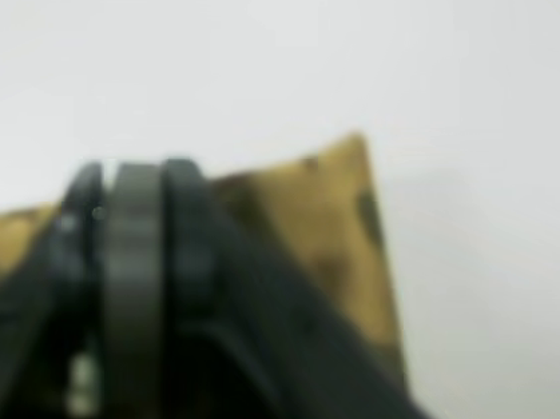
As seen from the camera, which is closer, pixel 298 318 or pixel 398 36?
pixel 298 318

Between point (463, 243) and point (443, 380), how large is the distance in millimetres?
22

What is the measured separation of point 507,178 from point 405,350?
3.1 centimetres

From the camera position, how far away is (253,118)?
0.420 ft

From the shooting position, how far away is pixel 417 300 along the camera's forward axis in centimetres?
12.1

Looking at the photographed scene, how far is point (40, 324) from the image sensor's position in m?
0.079

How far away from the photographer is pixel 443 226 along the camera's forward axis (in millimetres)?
122

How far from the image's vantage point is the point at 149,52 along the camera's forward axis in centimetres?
13.2

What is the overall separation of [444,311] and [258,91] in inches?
1.86

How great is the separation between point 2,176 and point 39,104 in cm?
1.5

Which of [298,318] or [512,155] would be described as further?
[512,155]

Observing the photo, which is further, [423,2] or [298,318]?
[423,2]

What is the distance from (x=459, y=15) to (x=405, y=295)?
1.79 inches

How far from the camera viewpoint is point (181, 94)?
130 mm

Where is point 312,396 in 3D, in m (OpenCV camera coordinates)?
(0.003, 0.018, 0.070)

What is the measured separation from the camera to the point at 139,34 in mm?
133

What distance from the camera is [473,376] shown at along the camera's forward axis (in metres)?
0.118

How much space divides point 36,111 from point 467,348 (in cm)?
8.6

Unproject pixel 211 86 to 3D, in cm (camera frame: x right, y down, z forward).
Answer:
(-1.3, -2.1, 13.0)

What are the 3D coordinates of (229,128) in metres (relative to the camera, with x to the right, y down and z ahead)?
(-0.009, -0.014, 0.128)

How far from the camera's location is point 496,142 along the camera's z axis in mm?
122
